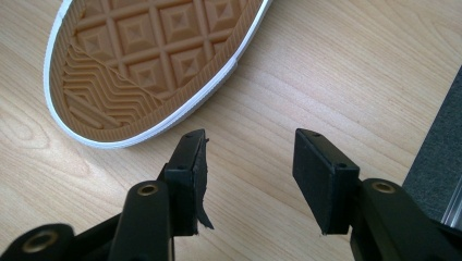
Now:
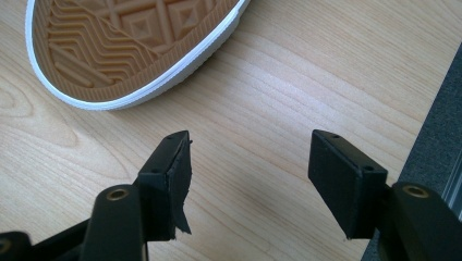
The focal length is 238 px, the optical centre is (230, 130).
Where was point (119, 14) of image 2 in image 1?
[126, 64]
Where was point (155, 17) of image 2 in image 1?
[159, 67]
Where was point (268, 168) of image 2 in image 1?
[265, 198]
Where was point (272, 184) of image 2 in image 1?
[269, 214]
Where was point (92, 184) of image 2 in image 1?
[102, 212]
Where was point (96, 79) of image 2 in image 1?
[106, 122]
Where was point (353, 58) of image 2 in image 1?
[349, 90]
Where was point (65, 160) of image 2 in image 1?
[78, 189]
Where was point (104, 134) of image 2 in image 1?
[113, 165]
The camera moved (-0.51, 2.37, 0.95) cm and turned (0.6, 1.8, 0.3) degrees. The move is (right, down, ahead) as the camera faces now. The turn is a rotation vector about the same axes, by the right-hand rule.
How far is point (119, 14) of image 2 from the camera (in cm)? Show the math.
Same point in image 1: (126, 64)
Lens distortion: small
With the camera's turn undone = (126, 64) rotated by (-0.6, -1.8, -0.3) degrees = (117, 66)
Shift in y = 66 − 14 = 52 px
Pixels from centre = 66 − 130 = -64 px
Depth = (focal length × move down − pixels from centre × move ahead) / shift = (238 × 2.37 − (-64) × 0.95) / 52 = (564.06 − (-60.8)) / 52 = 624.86 / 52 = 12.0 cm
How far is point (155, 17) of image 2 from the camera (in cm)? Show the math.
Same point in image 1: (159, 67)
Lens distortion: small
With the camera's turn undone = (159, 67) rotated by (-0.6, -1.8, -0.3) degrees = (151, 69)
Shift in y = 69 − 17 = 52 px
Pixels from centre = 69 − 130 = -61 px
Depth = (focal length × move down − pixels from centre × move ahead) / shift = (238 × 2.37 − (-61) × 0.95) / 52 = (564.06 − (-57.95)) / 52 = 622.01 / 52 = 12.0 cm
